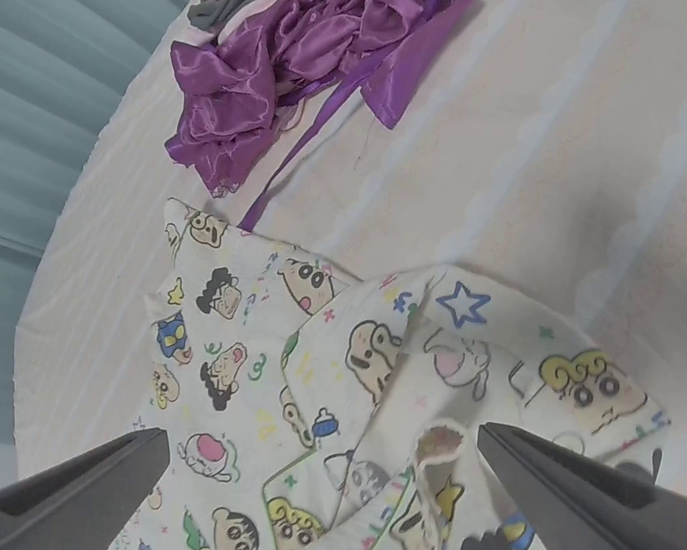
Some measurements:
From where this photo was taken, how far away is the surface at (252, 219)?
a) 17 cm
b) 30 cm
b
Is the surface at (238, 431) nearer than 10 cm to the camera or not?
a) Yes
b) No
b
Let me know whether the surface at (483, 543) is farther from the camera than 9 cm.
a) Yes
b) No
a
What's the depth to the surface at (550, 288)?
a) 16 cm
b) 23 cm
a
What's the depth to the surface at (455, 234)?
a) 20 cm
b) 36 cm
a
